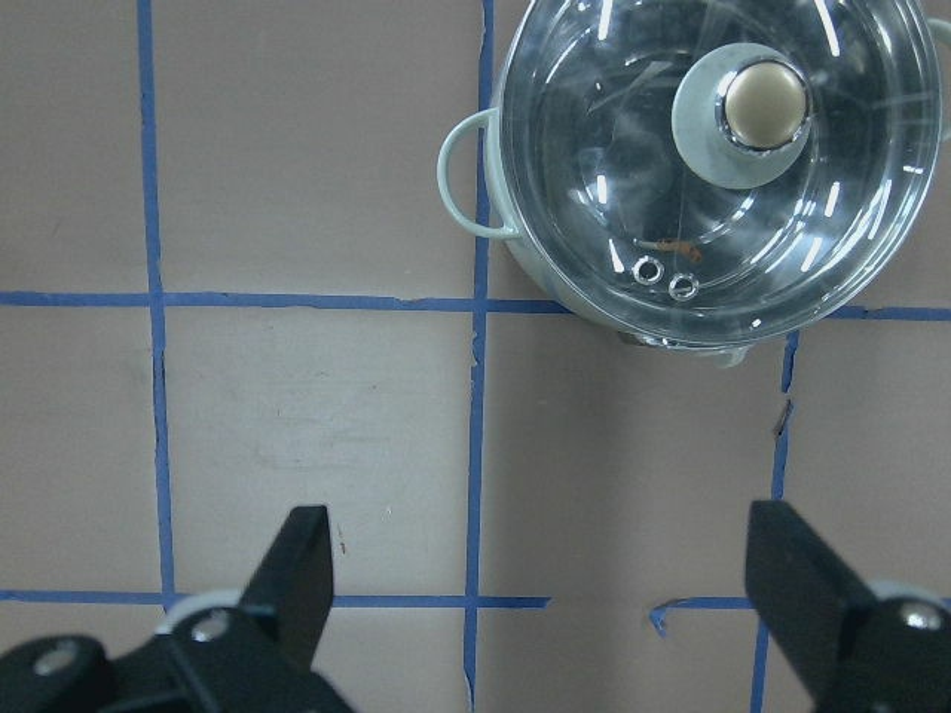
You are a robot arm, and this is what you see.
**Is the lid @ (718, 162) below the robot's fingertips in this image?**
No

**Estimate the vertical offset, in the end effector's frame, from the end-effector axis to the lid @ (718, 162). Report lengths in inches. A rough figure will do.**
Up 4 in

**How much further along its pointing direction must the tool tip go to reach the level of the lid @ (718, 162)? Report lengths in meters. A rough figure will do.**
0.20 m

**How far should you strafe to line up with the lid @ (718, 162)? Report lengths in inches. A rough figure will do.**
Right 4 in

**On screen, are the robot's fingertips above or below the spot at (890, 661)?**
Above

